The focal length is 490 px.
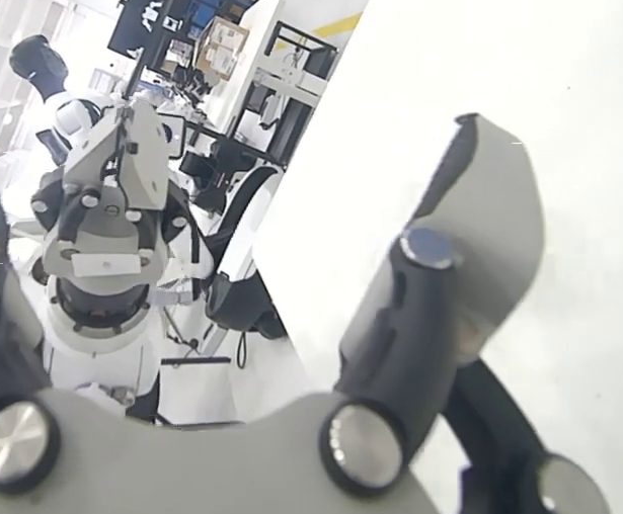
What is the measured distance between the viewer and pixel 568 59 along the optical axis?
290 millimetres

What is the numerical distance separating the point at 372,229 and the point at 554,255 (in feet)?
0.560

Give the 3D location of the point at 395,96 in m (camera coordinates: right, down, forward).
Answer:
(0.084, -0.159, 0.456)

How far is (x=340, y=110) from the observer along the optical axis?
1.844 feet

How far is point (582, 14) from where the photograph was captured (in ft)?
0.948

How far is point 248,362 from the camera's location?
2.556 meters

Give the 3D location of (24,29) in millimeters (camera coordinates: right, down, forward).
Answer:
(-3436, -2705, 4551)

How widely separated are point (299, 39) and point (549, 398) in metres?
3.149

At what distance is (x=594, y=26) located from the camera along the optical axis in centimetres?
28.0

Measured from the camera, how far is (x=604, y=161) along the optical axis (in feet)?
0.855

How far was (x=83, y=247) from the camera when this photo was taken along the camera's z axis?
0.815 feet

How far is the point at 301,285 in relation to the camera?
0.515 metres

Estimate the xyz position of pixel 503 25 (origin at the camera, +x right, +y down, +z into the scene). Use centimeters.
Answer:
(14.2, -17.2, 34.8)

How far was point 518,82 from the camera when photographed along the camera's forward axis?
32.1 centimetres

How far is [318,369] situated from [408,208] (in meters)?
0.154

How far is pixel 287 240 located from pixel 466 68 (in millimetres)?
291
